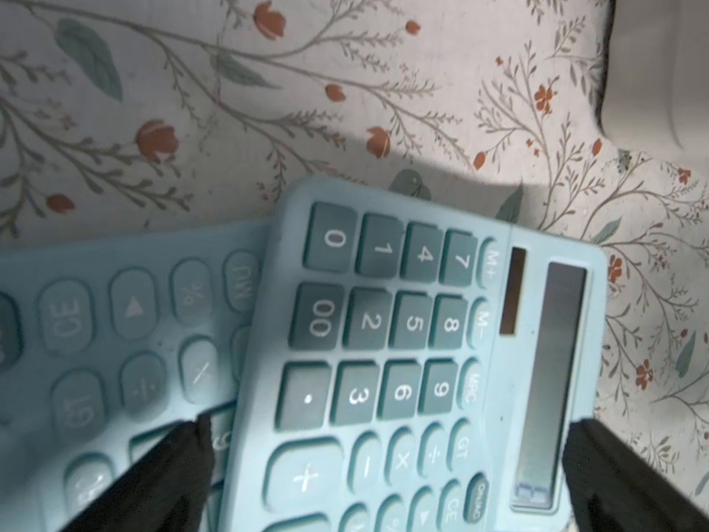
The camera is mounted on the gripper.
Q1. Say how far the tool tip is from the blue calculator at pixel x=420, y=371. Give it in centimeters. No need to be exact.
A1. 4 cm.

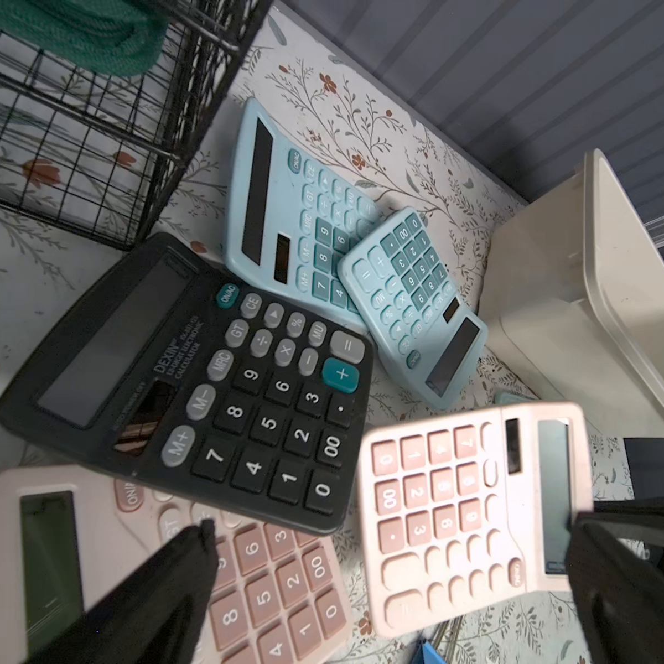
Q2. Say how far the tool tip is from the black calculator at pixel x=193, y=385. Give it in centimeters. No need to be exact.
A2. 13 cm.

